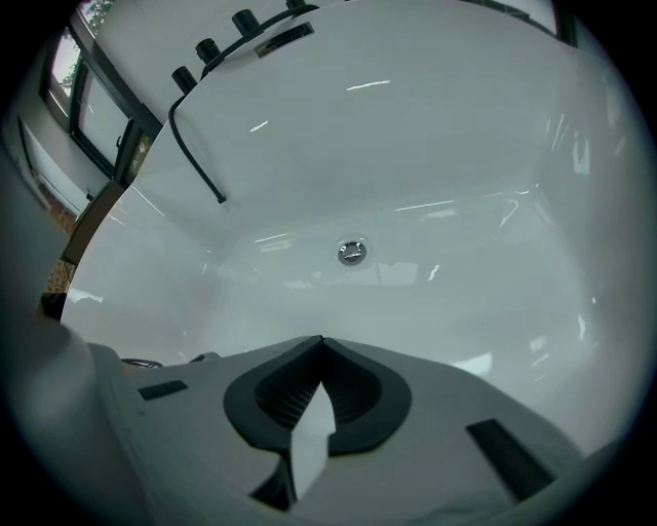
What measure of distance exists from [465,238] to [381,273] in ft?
0.69

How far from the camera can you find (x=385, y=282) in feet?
1.02

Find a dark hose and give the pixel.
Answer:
[189, 155]

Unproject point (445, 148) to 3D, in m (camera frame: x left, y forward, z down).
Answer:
(-0.239, 0.218, -0.232)

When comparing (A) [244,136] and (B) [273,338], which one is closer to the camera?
(A) [244,136]

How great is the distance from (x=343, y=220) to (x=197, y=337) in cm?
61.0

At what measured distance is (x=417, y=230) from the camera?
321 mm

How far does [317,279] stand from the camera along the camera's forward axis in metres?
0.36

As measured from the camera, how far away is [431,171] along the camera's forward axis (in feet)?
0.86

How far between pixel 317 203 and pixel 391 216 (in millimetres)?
185

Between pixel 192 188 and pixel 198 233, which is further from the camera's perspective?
pixel 198 233

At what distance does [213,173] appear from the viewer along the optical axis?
30.5 centimetres

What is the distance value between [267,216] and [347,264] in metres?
0.26

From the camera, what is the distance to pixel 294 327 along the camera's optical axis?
0.34 m

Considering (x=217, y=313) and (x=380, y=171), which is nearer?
(x=380, y=171)

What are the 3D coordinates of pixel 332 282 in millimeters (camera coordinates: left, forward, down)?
(-17, 351, 39)

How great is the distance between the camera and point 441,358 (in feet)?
0.71

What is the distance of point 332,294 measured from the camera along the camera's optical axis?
0.34m
